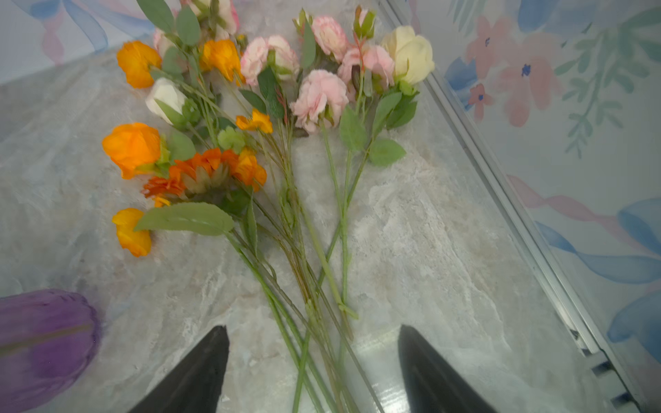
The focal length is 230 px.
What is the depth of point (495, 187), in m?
0.313
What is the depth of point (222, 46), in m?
0.338
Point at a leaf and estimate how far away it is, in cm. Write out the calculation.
Position in the image: (203, 218)
Edges: (144, 214), (232, 220)
Size in pixels = √((232 - 144)² + (220 - 214)²) = 88 px
True size ≈ 8.1 cm
Depth = focal length × true size / size in pixels = 230 × 8.1 / 88 = 21.2 cm
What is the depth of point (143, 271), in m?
0.289
